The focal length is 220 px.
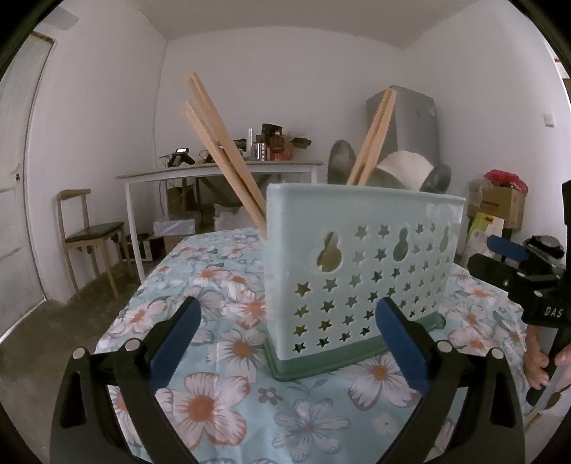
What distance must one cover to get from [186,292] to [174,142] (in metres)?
2.58

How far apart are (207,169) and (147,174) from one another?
38.7 centimetres

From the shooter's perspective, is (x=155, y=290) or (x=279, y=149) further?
(x=279, y=149)

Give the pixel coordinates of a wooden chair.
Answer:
[86, 232]

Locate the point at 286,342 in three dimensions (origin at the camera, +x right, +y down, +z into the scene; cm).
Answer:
(0.1, 6.9, 13.4)

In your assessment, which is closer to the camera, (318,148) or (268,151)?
(268,151)

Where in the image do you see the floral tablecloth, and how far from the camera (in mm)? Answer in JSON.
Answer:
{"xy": [214, 403], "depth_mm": 110}

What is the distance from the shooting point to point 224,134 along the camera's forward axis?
13.6 cm

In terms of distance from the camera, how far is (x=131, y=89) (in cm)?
146.5

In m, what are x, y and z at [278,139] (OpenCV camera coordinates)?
(-0.050, -0.748, 1.525)

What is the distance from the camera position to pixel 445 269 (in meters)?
0.17

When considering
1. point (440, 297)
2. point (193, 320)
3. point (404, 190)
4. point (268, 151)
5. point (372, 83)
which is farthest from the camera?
point (372, 83)

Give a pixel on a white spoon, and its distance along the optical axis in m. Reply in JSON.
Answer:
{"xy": [407, 166], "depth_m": 0.143}

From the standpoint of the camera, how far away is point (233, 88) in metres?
2.04

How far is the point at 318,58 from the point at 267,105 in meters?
0.94

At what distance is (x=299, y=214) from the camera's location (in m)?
0.11

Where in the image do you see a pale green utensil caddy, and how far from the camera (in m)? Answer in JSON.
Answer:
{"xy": [360, 264], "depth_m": 0.131}

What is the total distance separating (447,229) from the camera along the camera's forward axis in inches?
5.95

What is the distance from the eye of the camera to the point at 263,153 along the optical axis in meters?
1.47

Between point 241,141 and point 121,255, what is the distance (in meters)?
1.66

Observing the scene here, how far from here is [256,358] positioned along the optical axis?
0.16m
